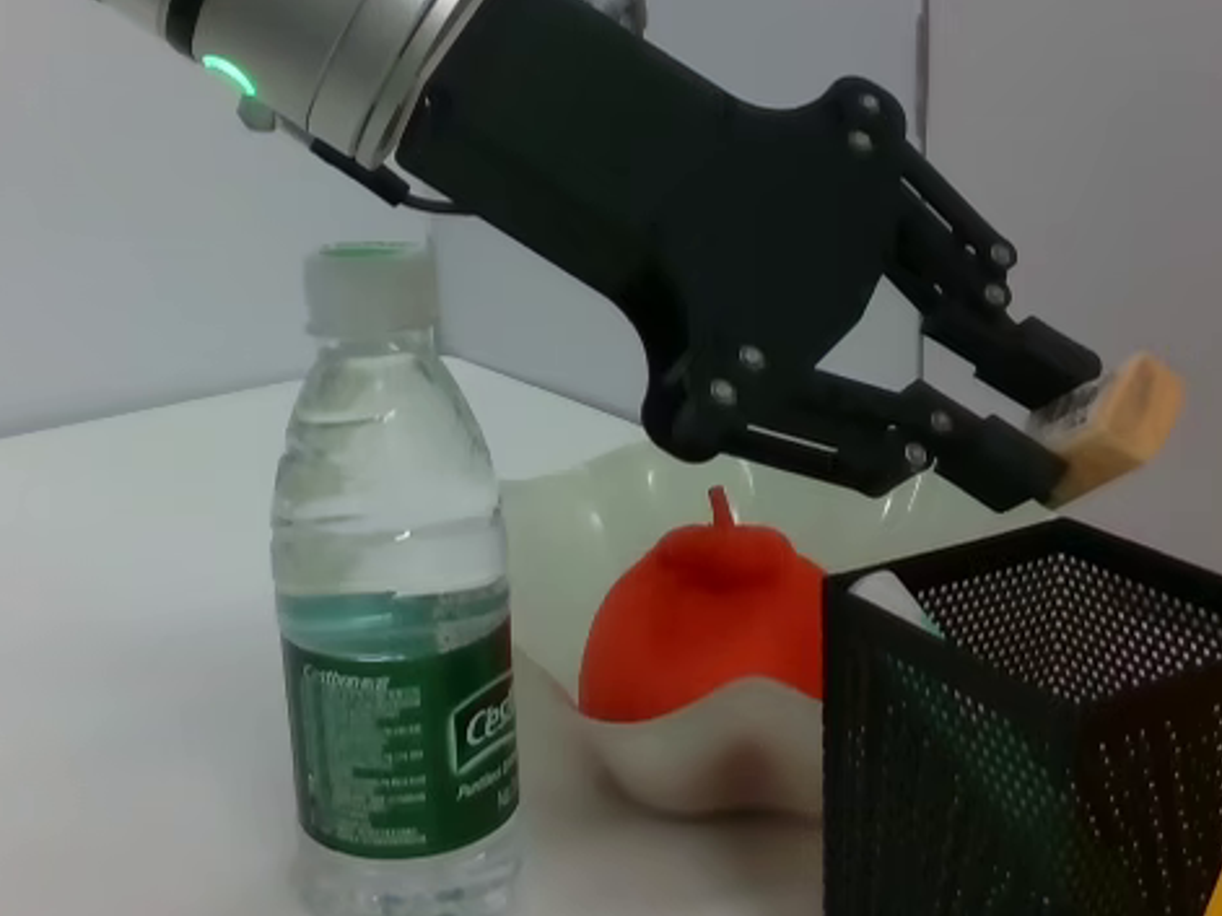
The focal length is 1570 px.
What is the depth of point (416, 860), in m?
0.391
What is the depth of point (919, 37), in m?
0.607
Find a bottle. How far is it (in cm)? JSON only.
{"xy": [393, 590], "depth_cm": 37.8}
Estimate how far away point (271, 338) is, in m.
0.950
